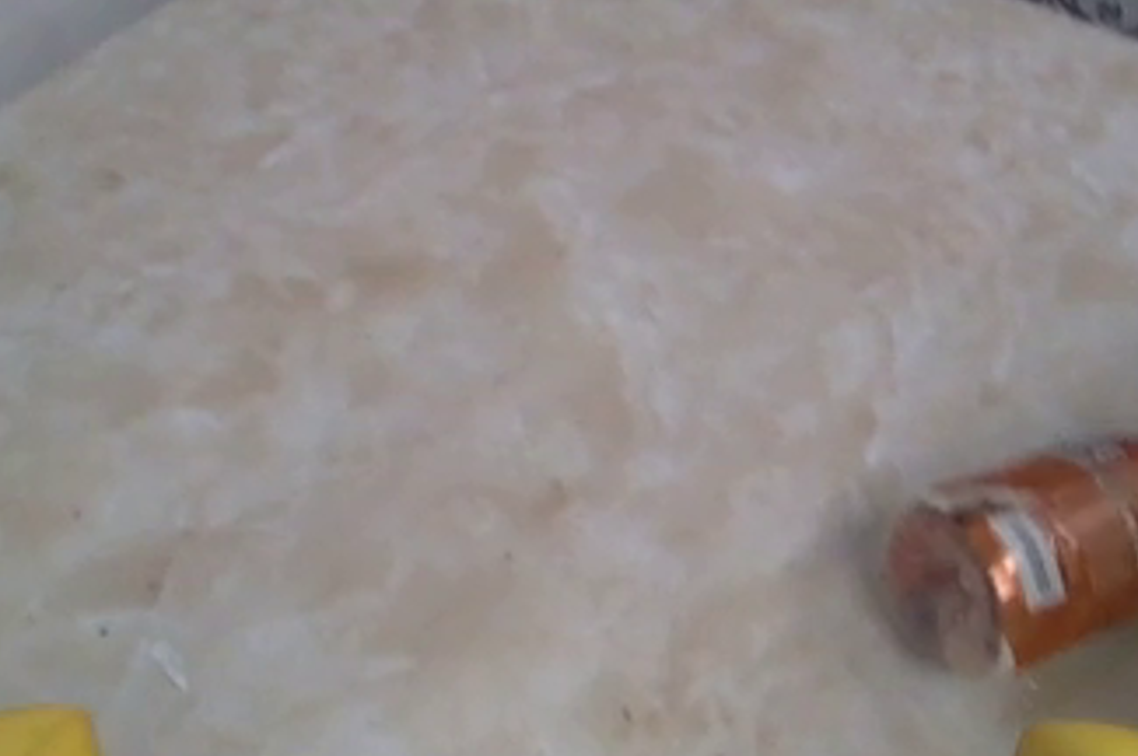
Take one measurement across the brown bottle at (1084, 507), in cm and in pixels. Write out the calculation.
Actual size: about 5.6 cm
Endpoints: (1064, 444), (1122, 624)
Size in pixels = sqrt((1122 - 1064)^2 + (624 - 444)^2) = 189 px
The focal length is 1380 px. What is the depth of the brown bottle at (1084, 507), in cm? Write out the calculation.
Distance = focal length * actual size / size in pixels = 1380 * 5.6 / 189 = 40.9 cm
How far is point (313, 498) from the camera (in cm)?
49.0
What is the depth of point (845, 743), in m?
0.423
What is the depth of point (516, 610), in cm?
45.7
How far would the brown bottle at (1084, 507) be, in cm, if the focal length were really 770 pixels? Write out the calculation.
Distance = focal length * actual size / size in pixels = 770 * 5.6 / 189 = 22.8 cm
